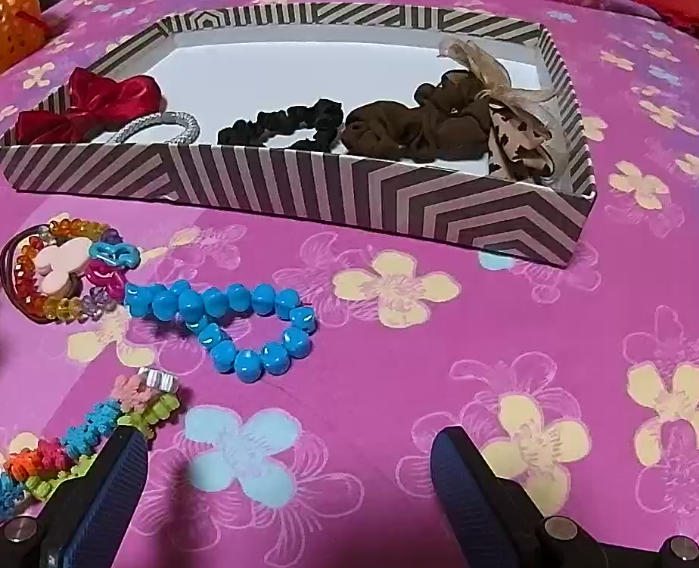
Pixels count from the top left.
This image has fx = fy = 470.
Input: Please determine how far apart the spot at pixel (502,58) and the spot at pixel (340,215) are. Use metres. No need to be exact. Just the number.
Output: 0.23
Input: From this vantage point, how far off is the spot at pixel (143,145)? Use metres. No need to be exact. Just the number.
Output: 0.19
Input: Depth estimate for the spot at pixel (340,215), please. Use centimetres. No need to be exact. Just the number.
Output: 19
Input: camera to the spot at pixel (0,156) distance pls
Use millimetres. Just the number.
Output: 221
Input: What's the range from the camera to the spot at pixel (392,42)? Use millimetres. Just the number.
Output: 336
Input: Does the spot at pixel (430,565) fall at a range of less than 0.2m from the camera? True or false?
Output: True.
